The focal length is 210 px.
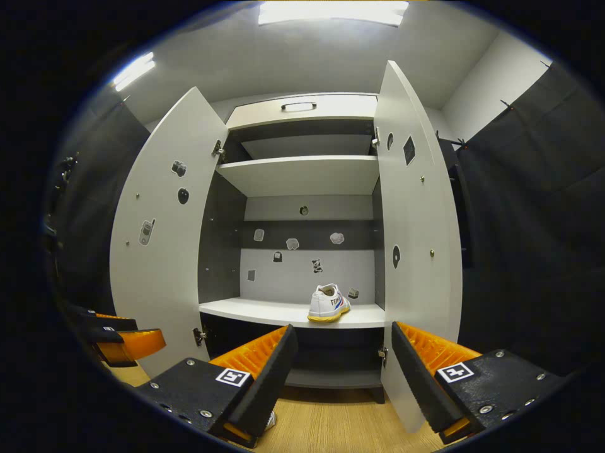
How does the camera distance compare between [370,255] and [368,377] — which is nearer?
[368,377]

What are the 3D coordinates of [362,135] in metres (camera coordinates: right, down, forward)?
(0.185, -0.346, 0.582)

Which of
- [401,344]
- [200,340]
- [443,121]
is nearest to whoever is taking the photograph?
[401,344]

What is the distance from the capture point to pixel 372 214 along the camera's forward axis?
2.224 feet

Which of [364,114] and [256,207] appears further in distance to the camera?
[256,207]

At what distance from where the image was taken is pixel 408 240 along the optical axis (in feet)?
0.88

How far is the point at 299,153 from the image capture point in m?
0.73

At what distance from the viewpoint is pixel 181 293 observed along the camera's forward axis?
1.327 ft

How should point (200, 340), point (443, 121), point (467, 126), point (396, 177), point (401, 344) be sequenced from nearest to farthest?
point (401, 344), point (396, 177), point (200, 340), point (467, 126), point (443, 121)

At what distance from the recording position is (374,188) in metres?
0.64

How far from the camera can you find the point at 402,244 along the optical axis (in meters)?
0.30

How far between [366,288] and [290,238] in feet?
1.07

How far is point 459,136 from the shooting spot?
48.90 inches

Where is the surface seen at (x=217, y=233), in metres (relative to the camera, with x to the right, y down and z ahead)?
(-0.271, 0.022, 0.600)

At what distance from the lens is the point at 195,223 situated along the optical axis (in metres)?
0.48

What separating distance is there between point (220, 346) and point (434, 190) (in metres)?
0.72

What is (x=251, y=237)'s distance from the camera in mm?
746

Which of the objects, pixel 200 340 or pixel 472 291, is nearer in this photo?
pixel 200 340

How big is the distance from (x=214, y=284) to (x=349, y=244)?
472 millimetres

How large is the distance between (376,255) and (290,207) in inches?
14.31

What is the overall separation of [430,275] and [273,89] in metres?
2.34

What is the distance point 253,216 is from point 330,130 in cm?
45.1

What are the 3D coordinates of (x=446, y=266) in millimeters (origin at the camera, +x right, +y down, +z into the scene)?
(135, 44, 152)
